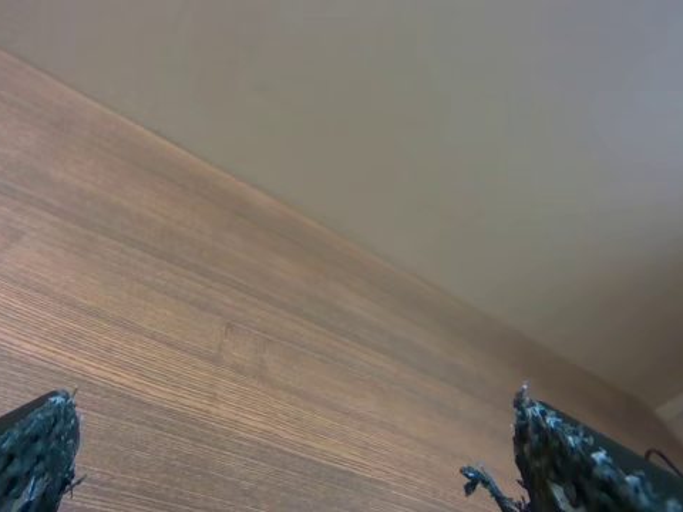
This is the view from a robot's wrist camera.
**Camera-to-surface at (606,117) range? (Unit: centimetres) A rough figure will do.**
Approx. 63 cm

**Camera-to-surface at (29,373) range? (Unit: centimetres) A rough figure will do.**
Approx. 24 cm

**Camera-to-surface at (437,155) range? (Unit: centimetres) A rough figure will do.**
Approx. 63 cm

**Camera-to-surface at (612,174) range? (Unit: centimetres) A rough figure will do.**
Approx. 68 cm

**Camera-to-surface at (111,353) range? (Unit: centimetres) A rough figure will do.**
Approx. 28 cm

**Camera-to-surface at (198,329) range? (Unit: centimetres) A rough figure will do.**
Approx. 35 cm

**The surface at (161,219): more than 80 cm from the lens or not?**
No

